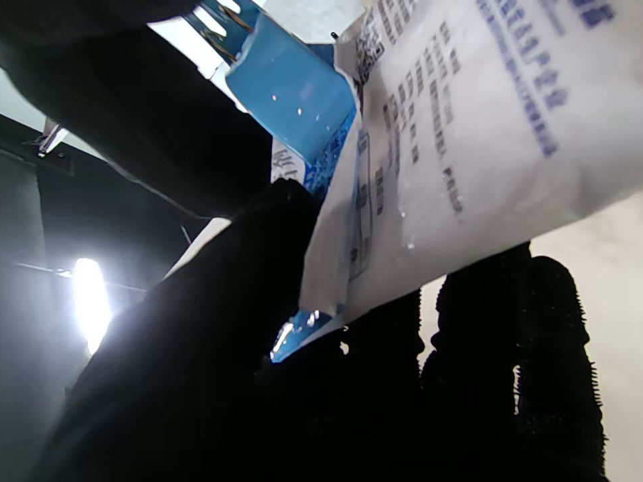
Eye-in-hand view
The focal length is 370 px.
(1) what is distance of the spot at [15, 51] to the camera
Reply in plain English.
Solution: Roughly 0.116 m.
(2) At what distance from the camera does the spot at [132, 270] appear? Reply in plain English.
Solution: The camera is 3.191 m from the spot at [132, 270].
(3) Of the spot at [120, 253] and the spot at [55, 67], which lies nearer to the camera? Reply in plain English.
Solution: The spot at [55, 67] is closer.
(4) camera to the spot at [123, 262] distance pls
Reply in plain English.
Solution: Close to 3.200 m.
(5) Which of the spot at [636, 237] and the spot at [186, 177] is at the front, depth-wise? Reply in plain English.
Solution: The spot at [186, 177] is the nearer one.
